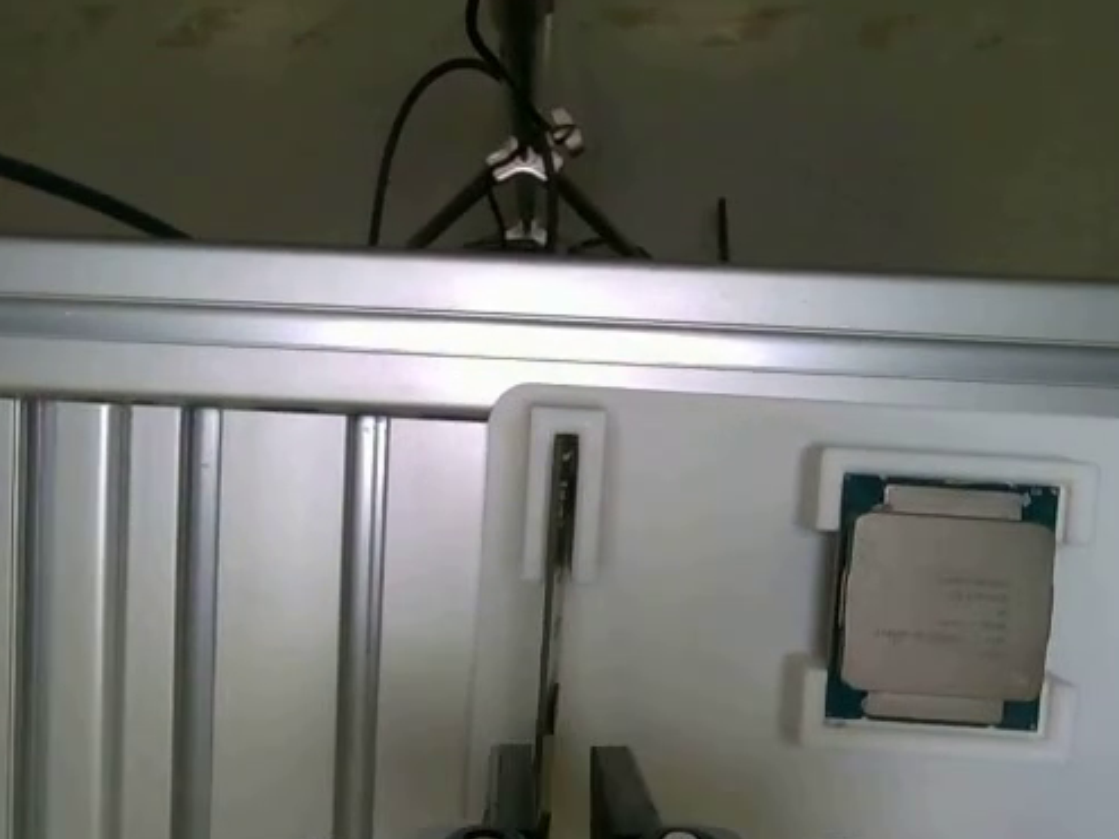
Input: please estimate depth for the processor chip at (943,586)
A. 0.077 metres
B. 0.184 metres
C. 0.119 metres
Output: B
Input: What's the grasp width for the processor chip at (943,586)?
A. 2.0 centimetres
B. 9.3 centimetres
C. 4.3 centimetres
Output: C
